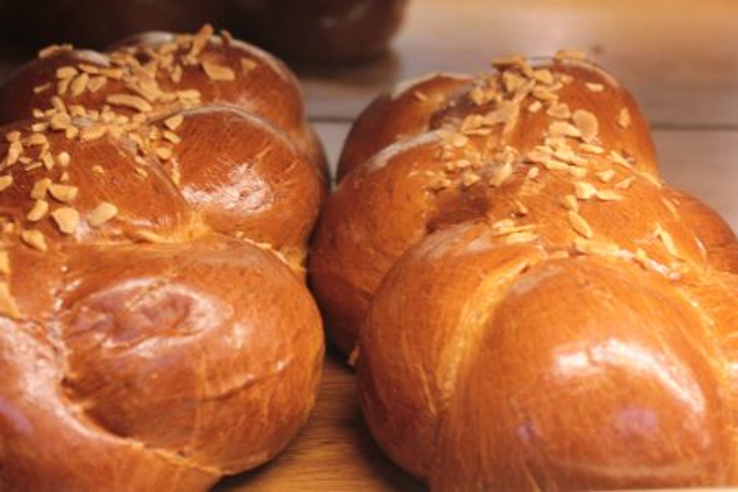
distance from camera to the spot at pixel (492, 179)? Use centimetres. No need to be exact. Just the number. 49
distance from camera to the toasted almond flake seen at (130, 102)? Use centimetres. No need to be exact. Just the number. 54
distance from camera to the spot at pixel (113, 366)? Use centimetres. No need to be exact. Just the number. 44
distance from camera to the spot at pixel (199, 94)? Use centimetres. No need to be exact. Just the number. 56
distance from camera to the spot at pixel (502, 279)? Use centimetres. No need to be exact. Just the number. 45
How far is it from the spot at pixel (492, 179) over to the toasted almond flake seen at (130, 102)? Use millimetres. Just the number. 132
